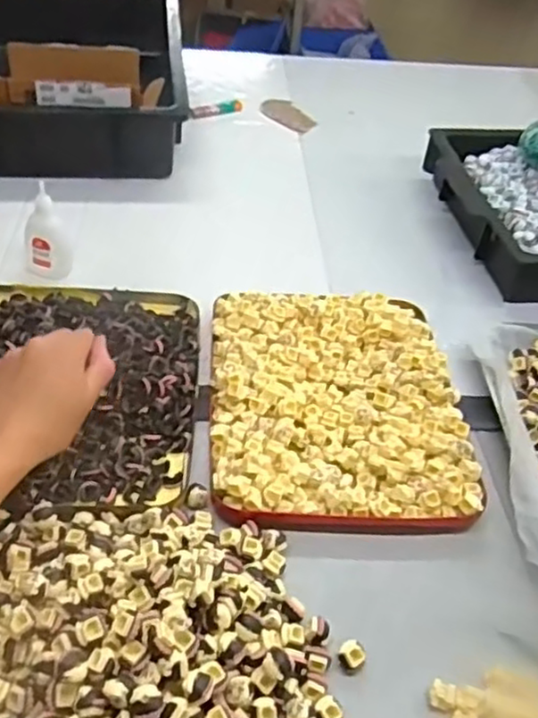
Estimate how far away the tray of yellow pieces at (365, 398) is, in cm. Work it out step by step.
Edges: (209, 463), (480, 465)
Physical size ≈ 22.0 cm
Apparent size = √((480 - 209)² + (465 - 463)²) = 271 px
Focal length ≈ 670 px
Depth = focal length · physical size / apparent size = 670 · 22.0 / 271 = 54.4 cm
